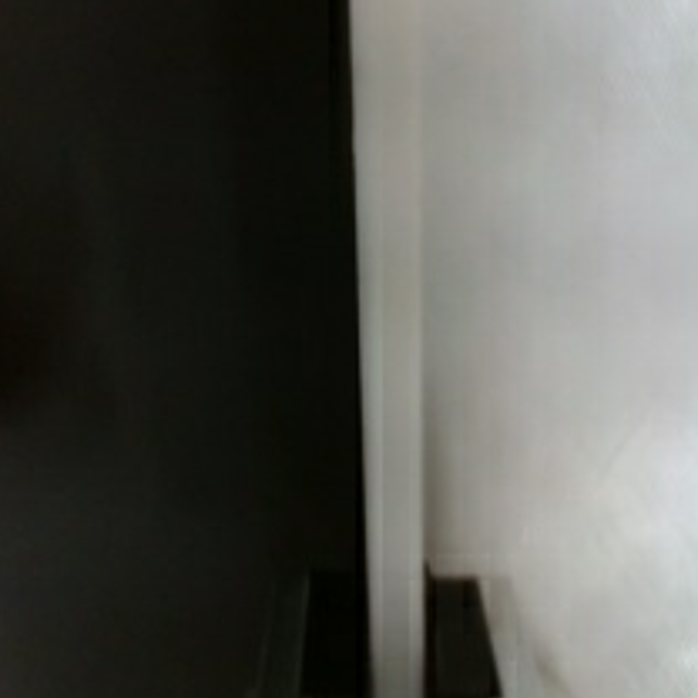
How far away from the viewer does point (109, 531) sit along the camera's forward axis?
0.358ft

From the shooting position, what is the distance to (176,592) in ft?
0.366

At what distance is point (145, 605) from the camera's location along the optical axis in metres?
0.112

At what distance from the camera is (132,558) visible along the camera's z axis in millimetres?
110

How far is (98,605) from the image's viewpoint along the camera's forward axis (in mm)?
112

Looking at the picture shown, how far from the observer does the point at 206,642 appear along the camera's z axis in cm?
11.4

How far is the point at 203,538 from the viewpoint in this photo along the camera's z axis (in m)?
0.110

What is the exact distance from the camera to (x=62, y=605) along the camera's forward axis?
112mm
